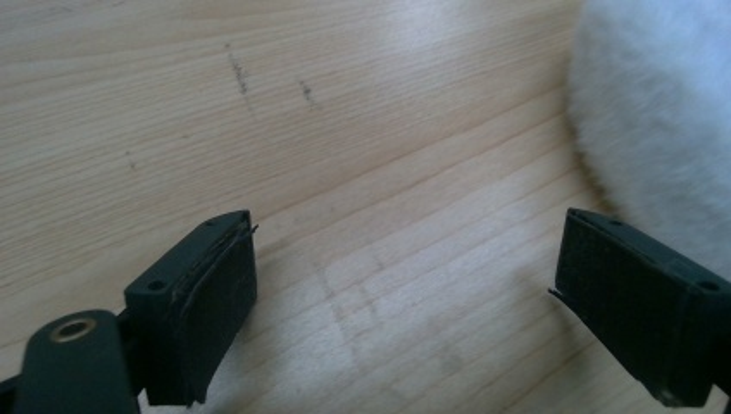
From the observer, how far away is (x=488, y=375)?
0.10 m

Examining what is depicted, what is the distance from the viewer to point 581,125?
14.0cm

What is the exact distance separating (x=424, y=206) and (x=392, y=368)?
49 mm

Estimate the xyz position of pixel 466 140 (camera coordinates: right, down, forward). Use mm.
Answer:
(35, -23, 132)

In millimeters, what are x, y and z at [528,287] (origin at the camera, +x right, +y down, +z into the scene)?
(46, 23, 106)

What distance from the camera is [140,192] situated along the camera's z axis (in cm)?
11.8

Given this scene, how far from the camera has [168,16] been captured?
0.16 meters

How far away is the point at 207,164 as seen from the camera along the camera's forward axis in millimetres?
124

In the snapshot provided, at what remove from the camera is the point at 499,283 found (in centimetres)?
10.6

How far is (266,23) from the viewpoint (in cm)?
16.0

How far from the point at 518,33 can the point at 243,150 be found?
127 mm

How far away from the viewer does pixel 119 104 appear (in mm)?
135

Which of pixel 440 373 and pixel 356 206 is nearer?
pixel 440 373

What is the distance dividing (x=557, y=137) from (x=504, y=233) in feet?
0.15

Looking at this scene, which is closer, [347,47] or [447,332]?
[447,332]

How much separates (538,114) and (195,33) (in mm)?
142

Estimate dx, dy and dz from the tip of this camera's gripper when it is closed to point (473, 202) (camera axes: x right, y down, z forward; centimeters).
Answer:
(2.5, -0.9, 0.6)

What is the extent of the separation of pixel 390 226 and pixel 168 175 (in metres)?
0.07

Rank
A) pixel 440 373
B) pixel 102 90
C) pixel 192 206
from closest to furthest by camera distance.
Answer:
pixel 440 373
pixel 192 206
pixel 102 90

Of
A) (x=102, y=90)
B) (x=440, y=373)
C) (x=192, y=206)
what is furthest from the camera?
(x=102, y=90)

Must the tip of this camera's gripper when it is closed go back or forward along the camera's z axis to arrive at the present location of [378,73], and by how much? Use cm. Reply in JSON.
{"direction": "forward", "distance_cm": 3.4}

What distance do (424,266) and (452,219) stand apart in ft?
0.06

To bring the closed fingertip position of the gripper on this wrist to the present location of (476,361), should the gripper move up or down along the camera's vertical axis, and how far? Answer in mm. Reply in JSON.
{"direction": "down", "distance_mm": 32}

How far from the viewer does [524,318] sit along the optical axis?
10.2cm

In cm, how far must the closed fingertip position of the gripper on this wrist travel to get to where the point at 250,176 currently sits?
5.1

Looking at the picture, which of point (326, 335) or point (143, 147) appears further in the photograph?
point (143, 147)

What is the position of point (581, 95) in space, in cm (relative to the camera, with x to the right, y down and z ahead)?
(8.4, -4.3, 14.4)
